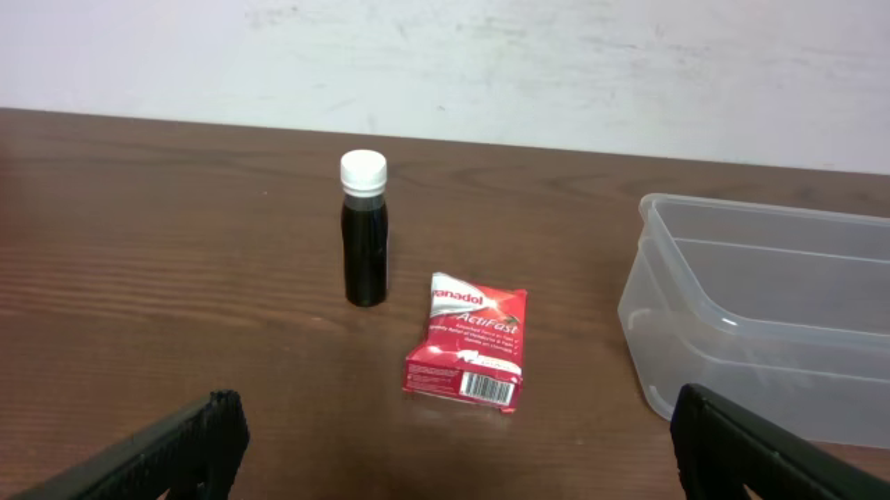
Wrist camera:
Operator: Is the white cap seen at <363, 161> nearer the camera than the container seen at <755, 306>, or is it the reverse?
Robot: white cap
